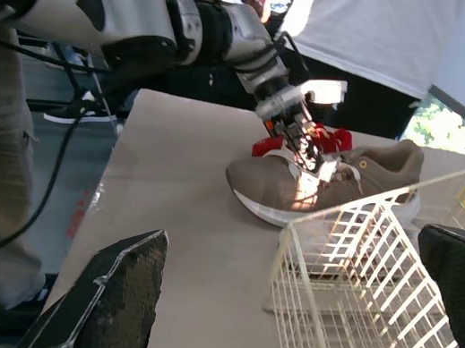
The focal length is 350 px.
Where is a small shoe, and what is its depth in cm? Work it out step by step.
Pixel: (269, 184)
Opposite edges: (239, 199), (420, 148)
Apparent size = sqrt((420 - 239)**2 + (199 - 148)**2) = 188 px
Physical size ~ 22.9 cm
Depth = focal length * physical size / apparent size = 350 * 22.9 / 188 = 42.6 cm
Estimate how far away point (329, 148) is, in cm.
42.9
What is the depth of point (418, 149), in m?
0.425
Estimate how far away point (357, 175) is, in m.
0.394
